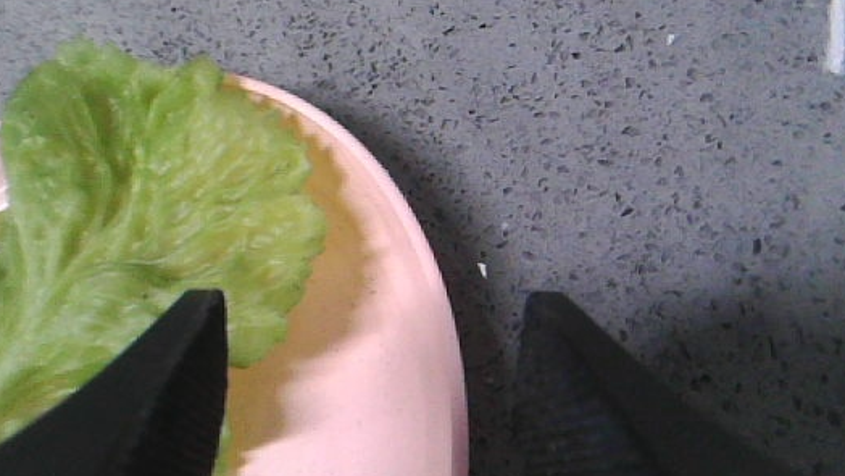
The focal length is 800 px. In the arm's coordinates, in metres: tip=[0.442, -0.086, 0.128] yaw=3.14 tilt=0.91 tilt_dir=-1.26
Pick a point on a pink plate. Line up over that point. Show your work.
Pink plate: at (350, 418)
Spot straight below the gripper: (465, 410)
Offset right in the image ~ -0.029 m
Offset up in the image ~ 0.002 m
Image right, in the arm's axes = (cos(yaw), sin(yaw)) = (cos(3.14), sin(3.14)) = (-1.000, 0.002)
Image up, in the arm's axes = (-sin(yaw), cos(yaw)) = (-0.002, -1.000)
Move = offset right * image right + offset up * image up = -0.029 * (-1.000, 0.002) + 0.002 * (-0.002, -1.000) = (0.029, -0.002) m
Goal = tip + move = (0.442, -0.086) + (0.029, -0.002) = (0.471, -0.088) m
Distance to move = sqrt(0.029**2 + (-0.002)**2) = 0.029 m
Already lined up (within 0.02 m)? 0.029 >= 0.02, so no
